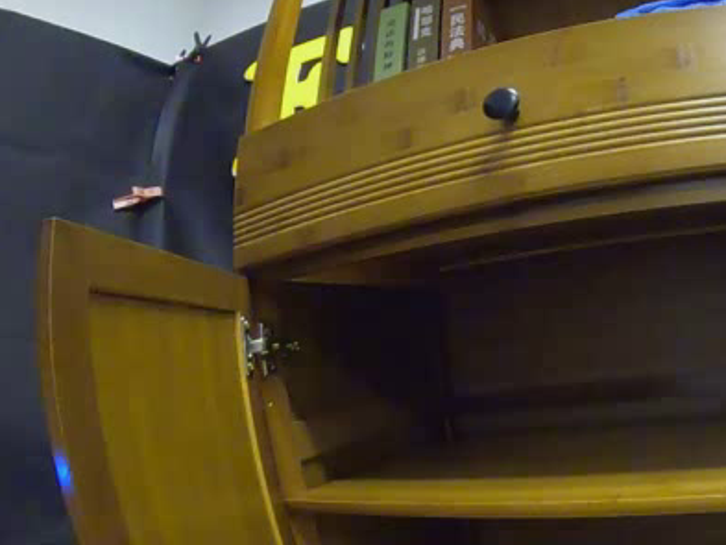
For this image, is the camera closer to the shelf at column 610, row 479 or not, when compared with the point at column 215, row 143? Yes or no? yes
What's the distance to the point at column 320, row 337 from the camera position? Around 60.4 centimetres.
What's the depth of the dark knob at column 501, row 104 in this frame? Around 38.3 centimetres.
As seen in the photo, which lies farther from the camera: the point at column 518, row 342 or the point at column 682, row 355? The point at column 518, row 342 is more distant.
Is the point at column 608, row 481 more remote from the camera than the point at column 363, row 19? Yes or no? no
How far off is the point at column 527, row 266 from the dark knob at column 501, row 104? Just about 40.0 centimetres.
How far is the shelf at column 610, row 479 to the point at column 682, row 355? About 30.7 centimetres.
What's the camera's distance to the point at column 527, row 266? I'd estimate 74.2 centimetres.
